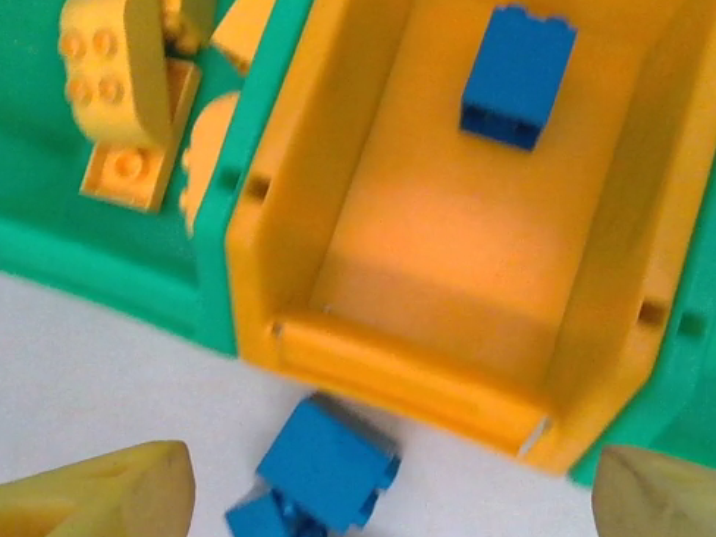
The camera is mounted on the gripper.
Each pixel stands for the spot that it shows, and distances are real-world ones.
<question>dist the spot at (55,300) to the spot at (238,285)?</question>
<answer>5.0 in</answer>
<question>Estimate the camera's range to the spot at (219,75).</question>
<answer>10.0 in</answer>
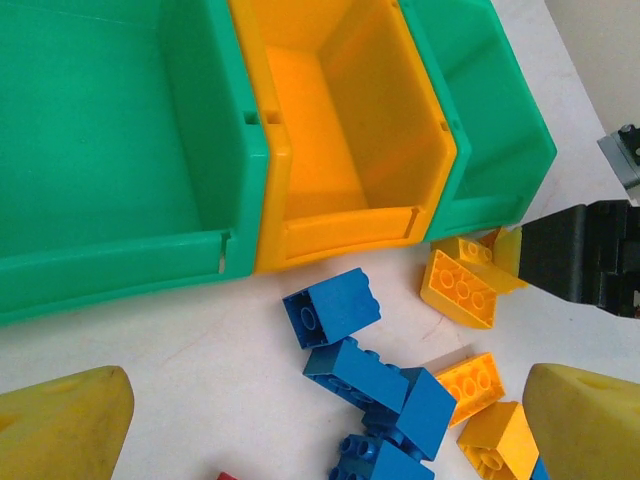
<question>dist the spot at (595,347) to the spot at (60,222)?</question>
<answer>17.8 in</answer>
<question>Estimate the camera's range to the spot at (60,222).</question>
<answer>7.2 in</answer>
